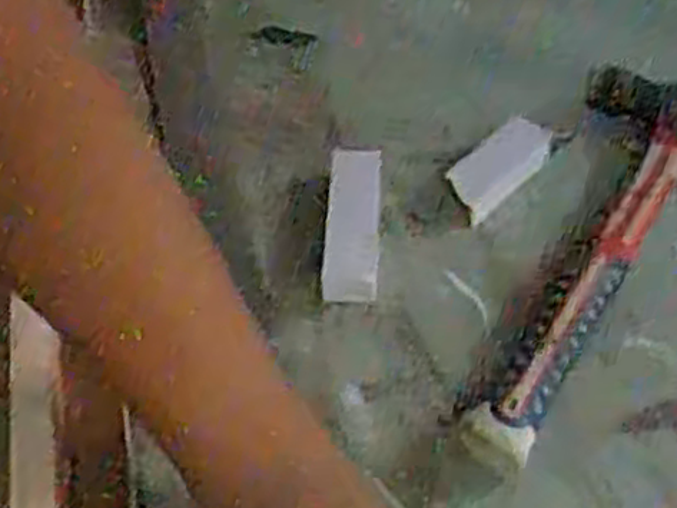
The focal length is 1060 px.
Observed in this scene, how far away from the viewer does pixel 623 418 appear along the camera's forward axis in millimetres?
476

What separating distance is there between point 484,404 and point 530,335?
0.142 feet

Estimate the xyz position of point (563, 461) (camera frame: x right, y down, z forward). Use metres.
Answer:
(0.097, 0.090, 0.460)

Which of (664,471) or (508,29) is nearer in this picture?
(664,471)

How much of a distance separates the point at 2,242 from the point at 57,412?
0.096 m

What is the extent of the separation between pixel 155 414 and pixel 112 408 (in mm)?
16

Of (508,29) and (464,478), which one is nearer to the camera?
(464,478)

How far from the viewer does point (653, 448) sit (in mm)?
471

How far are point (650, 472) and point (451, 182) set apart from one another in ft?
0.641

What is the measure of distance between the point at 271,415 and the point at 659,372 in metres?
0.198

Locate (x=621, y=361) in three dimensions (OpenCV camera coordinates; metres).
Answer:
(0.132, 0.050, 0.495)

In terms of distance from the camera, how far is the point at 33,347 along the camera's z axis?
37.2 centimetres

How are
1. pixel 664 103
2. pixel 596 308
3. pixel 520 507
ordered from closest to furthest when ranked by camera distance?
pixel 520 507
pixel 596 308
pixel 664 103

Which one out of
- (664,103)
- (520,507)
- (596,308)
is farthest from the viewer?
(664,103)

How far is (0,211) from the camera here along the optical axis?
308 mm

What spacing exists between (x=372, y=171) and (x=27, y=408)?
29.1cm

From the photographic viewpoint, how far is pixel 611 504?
44.8 cm

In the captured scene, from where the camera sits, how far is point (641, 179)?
0.578 meters

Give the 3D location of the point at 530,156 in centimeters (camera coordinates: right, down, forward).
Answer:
(10.6, -5.4, 58.4)

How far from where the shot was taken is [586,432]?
468mm

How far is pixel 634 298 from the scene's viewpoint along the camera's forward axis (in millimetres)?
516

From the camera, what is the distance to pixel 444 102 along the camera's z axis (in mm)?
590
